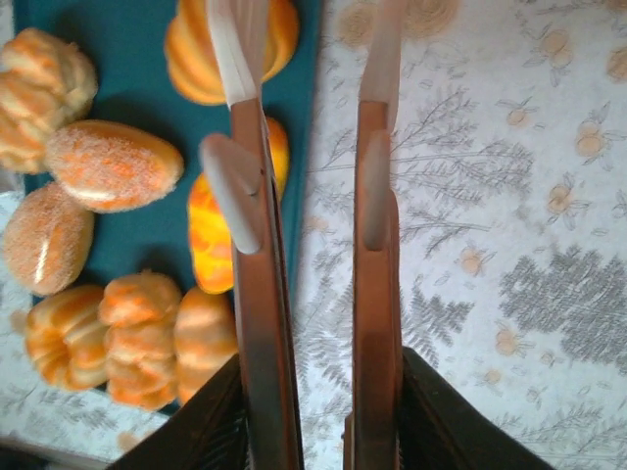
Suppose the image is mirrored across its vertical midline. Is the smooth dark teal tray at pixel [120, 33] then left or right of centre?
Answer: right
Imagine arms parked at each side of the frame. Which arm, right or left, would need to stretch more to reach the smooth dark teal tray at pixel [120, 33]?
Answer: right
